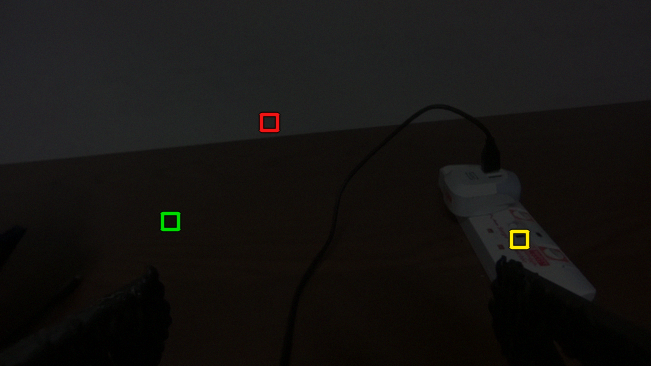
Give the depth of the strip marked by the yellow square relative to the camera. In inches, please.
11.4 inches

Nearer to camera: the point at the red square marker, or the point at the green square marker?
the point at the green square marker

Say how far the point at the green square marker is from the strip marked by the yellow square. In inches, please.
15.7 inches

